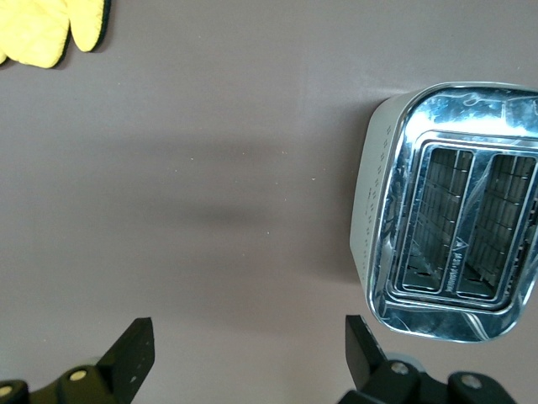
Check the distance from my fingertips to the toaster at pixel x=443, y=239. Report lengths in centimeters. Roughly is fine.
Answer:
23
